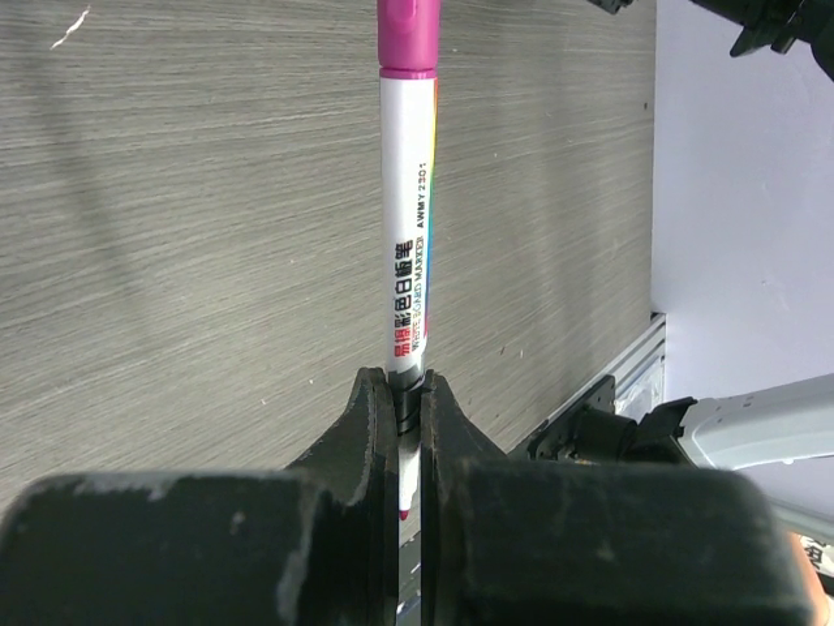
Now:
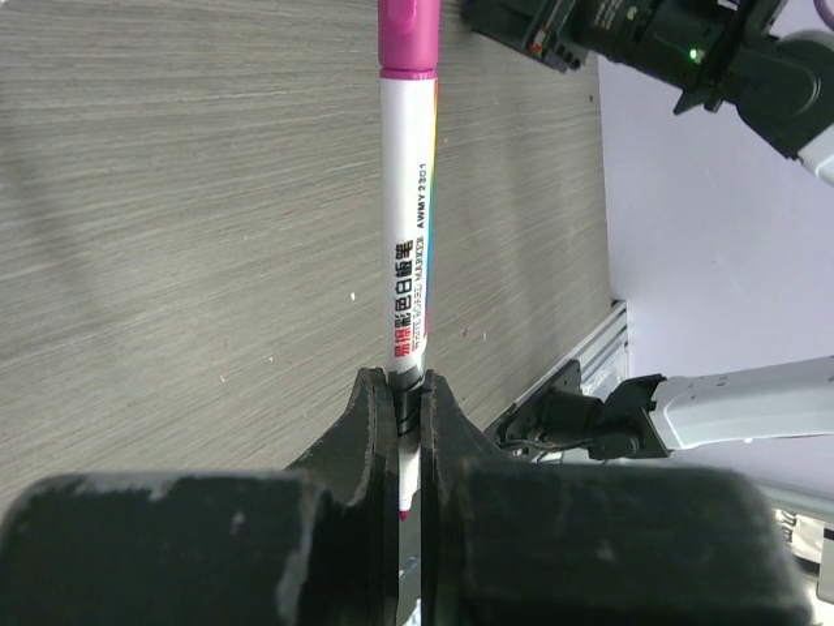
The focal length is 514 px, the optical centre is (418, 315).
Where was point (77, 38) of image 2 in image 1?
[138, 66]
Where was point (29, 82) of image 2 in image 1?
[91, 113]
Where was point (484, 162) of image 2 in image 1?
[532, 176]
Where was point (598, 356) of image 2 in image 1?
[634, 371]
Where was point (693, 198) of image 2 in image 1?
[746, 214]
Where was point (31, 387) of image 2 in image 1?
[83, 414]
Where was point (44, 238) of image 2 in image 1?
[100, 267]
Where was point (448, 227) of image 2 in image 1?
[492, 244]
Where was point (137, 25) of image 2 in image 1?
[196, 50]
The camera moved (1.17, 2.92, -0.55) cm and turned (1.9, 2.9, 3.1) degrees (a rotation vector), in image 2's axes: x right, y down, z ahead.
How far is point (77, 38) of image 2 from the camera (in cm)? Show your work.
Match in image 1: (138, 66)
Lens distortion: small
With the camera's turn undone = (138, 66) rotated by (-1.9, -2.9, -3.1) degrees = (95, 96)
Shift in y = 96 - 38 = 58 px
Pixels from centre = 96 - 315 = -219 px
Depth = (focal length * move down - pixels from centre * move ahead) / shift = (514 * 2.92 - (-219) * (-0.55)) / 58 = (1500.88 - 120.45) / 58 = 1380.43 / 58 = 23.8 cm
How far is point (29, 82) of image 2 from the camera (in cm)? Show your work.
Match in image 1: (91, 113)
Lens distortion: small
With the camera's turn undone = (91, 113) rotated by (-1.9, -2.9, -3.1) degrees = (47, 145)
Shift in y = 145 - 82 = 63 px
Pixels from centre = 145 - 315 = -170 px
Depth = (focal length * move down - pixels from centre * move ahead) / shift = (514 * 2.92 - (-170) * (-0.55)) / 63 = (1500.88 - 93.5) / 63 = 1407.38 / 63 = 22.3 cm
